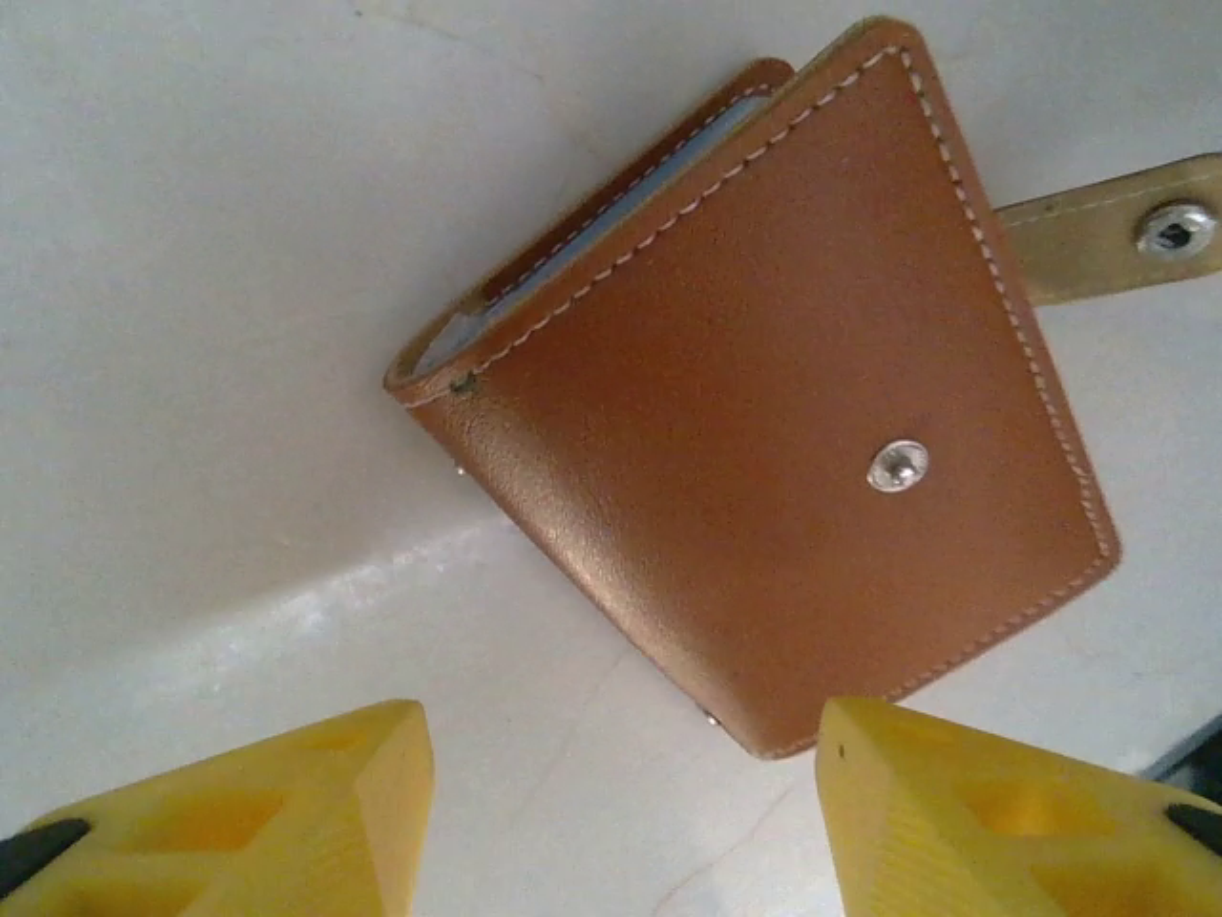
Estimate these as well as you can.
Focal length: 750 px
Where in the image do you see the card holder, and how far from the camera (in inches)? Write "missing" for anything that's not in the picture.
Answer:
(x=802, y=440), 4.1 inches
